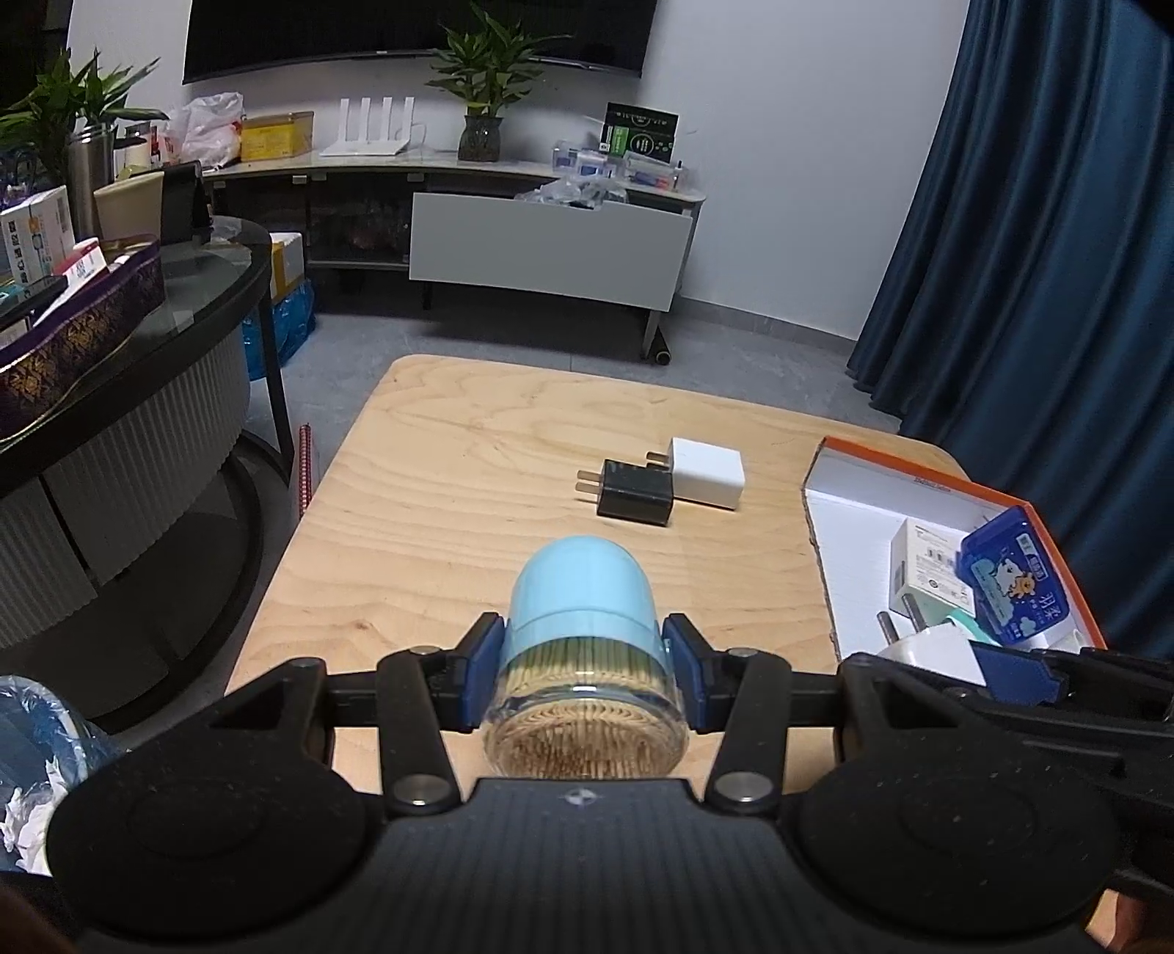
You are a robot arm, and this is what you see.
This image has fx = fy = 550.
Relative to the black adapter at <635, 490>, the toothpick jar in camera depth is closer.
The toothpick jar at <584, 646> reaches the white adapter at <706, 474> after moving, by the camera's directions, 7.6 centimetres right, 4.9 centimetres up and 22.4 centimetres forward.
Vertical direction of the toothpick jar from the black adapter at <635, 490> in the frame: down
